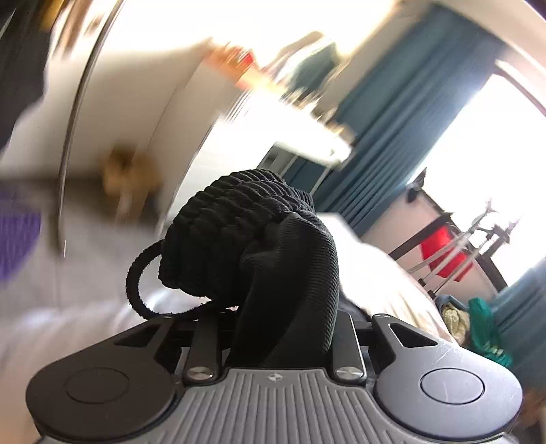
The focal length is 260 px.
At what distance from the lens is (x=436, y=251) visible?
1172mm

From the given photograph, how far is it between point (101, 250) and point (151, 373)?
3.496ft

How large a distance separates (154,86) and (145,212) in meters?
0.629

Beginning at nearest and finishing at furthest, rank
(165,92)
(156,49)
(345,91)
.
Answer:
(156,49) → (165,92) → (345,91)

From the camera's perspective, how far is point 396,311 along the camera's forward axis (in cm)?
43.8

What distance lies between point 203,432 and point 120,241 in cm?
113.4

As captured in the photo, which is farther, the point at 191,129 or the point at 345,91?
the point at 345,91

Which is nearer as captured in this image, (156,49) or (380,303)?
(380,303)

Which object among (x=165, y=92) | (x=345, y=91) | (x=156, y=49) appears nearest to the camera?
(x=156, y=49)

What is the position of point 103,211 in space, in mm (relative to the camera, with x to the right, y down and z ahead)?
(-805, -122, 1008)

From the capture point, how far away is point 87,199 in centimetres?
98.2

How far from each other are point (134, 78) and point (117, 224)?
68.0 cm

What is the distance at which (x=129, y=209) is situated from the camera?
1026 millimetres

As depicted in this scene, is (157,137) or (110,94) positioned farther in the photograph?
(157,137)

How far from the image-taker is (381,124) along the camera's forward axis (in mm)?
1643

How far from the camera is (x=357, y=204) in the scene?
1783 mm

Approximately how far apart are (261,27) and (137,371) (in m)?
1.467

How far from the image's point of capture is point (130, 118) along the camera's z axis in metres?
1.001

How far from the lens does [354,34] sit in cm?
130.5

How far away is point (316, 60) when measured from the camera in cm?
137.3

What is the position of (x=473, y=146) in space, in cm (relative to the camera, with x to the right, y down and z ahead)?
(148.7, -68.5, 139.9)

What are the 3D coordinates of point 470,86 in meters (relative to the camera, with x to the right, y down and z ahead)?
(1.426, -1.104, 1.205)

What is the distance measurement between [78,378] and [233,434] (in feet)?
0.148
